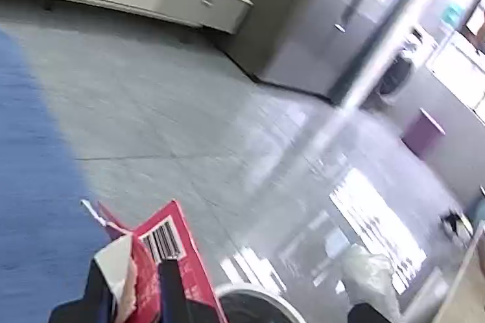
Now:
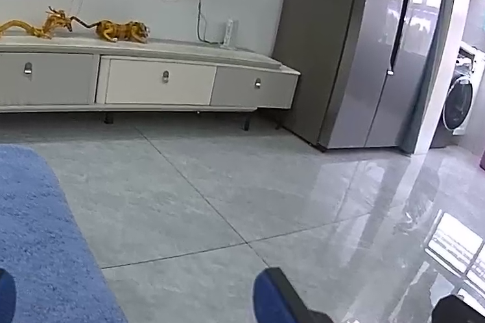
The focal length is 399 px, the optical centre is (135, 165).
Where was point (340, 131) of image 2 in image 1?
[276, 68]
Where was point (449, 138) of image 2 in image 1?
[377, 103]
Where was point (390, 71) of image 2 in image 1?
[339, 26]
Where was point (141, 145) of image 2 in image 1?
[79, 39]
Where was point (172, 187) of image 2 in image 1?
[105, 87]
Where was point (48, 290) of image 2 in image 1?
[38, 201]
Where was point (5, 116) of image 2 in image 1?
out of view
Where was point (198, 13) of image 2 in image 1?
out of view
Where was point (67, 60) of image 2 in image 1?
out of view
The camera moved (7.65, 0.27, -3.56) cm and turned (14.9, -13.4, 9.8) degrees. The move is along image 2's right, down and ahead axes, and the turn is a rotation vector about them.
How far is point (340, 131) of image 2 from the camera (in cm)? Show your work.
In image 1: (276, 68)
Lens distortion: too large to triangulate
Estimated depth ≈ 199.4 cm
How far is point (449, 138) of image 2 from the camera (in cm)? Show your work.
In image 1: (377, 103)
Lens distortion: too large to triangulate
Estimated depth ≈ 267.1 cm
